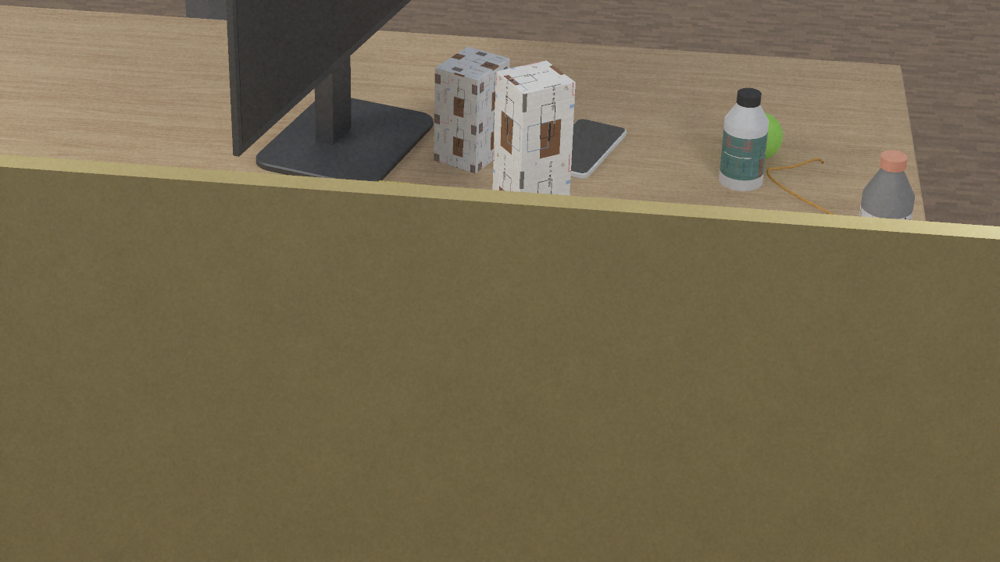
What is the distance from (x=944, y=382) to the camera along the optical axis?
1592mm

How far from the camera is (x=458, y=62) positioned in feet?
8.318

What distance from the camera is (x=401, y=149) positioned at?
8.504 ft

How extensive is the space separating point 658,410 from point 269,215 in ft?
1.147

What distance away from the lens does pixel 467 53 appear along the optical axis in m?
2.558

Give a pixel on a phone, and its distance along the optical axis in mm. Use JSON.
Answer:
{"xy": [592, 145], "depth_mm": 2620}

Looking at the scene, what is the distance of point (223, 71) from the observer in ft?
9.186

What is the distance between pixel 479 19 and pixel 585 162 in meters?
2.029

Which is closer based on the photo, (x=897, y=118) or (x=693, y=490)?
(x=693, y=490)

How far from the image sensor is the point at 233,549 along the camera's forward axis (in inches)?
68.97

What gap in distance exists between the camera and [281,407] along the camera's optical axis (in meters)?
1.669

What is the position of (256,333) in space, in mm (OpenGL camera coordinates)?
(-197, -43, -1634)

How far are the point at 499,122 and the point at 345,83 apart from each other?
326 millimetres

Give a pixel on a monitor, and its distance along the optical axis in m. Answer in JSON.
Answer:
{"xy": [301, 62], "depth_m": 2.427}

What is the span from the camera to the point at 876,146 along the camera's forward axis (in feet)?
8.720

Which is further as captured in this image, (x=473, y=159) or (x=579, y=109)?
(x=579, y=109)

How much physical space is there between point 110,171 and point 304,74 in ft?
2.899

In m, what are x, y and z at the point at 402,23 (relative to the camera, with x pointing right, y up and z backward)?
(-0.218, 0.577, -4.524)

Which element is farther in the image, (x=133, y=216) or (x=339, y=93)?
(x=339, y=93)
